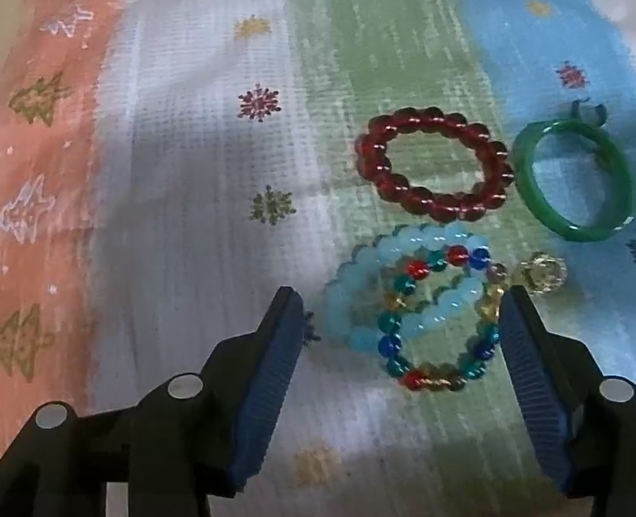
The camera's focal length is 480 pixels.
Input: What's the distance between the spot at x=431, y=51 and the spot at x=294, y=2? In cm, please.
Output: 9.3 cm
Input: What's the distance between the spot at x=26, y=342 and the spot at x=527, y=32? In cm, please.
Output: 34.1 cm
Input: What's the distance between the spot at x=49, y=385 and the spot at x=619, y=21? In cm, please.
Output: 42.7 cm
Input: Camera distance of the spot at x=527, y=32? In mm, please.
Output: 264 mm
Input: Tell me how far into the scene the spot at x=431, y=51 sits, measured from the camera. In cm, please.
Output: 25.6 cm
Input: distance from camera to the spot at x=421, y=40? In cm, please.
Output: 25.9 cm
